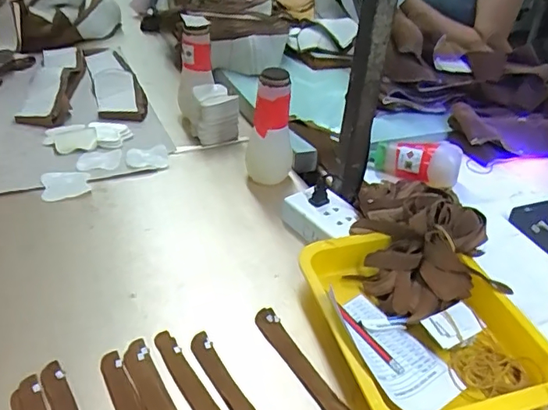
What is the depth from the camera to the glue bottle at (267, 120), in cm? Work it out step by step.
Edge pixels: (269, 68), (269, 185)
Actual size across the line of sight ≈ 17.5 cm
Apparent size = 185 - 68 = 117 px
Focal length ≈ 510 px
Distance from the camera = focal length × actual size / apparent size = 510 × 17.5 / 117 = 76.3 cm
